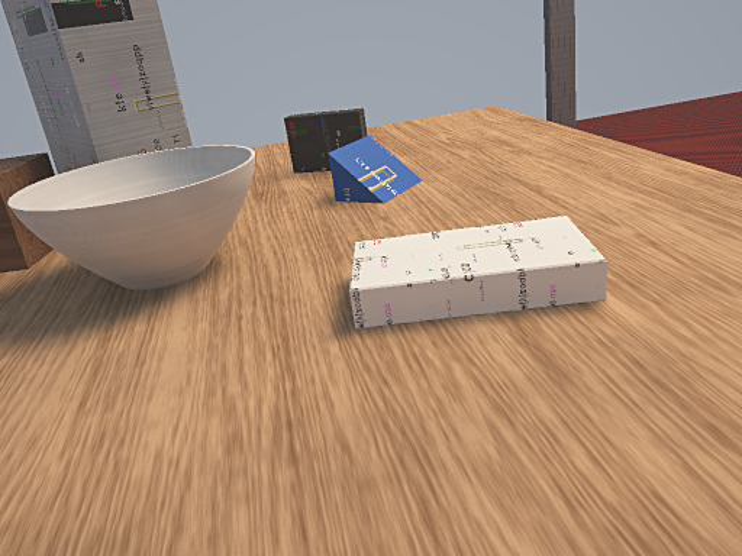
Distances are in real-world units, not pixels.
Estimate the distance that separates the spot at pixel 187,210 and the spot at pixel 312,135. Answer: 0.272 m
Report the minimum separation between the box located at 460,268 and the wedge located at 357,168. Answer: 0.132 m
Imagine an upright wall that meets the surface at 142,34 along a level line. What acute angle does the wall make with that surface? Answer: 0°
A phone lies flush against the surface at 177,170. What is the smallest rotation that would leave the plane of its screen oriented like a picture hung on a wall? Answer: 25°
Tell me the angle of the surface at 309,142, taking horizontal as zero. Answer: 90°
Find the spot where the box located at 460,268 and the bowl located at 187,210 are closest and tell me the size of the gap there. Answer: 0.072 m
